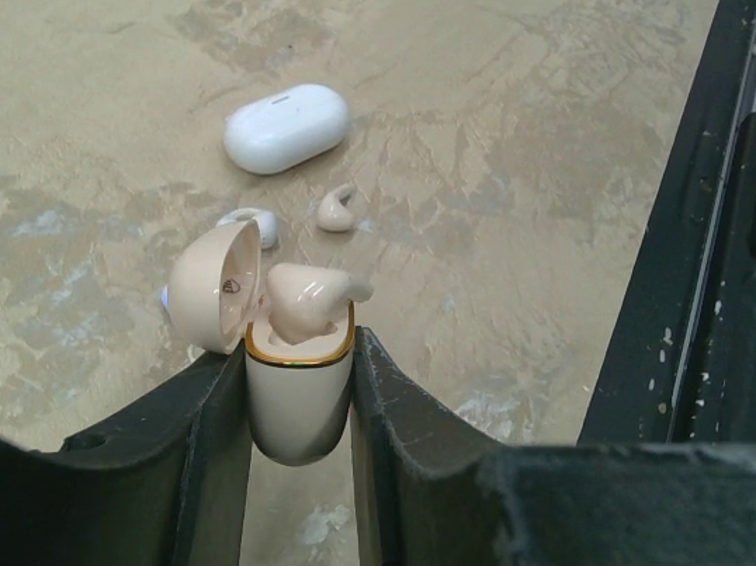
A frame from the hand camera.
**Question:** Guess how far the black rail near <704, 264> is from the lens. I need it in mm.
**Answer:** 286 mm

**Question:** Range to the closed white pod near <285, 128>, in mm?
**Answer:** 259 mm

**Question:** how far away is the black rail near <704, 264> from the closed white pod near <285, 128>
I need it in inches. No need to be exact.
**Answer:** 9 in

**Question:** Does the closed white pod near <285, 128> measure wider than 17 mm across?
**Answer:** yes

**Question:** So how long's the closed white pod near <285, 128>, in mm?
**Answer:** 66 mm

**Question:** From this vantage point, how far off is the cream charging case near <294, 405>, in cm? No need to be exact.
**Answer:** 11 cm

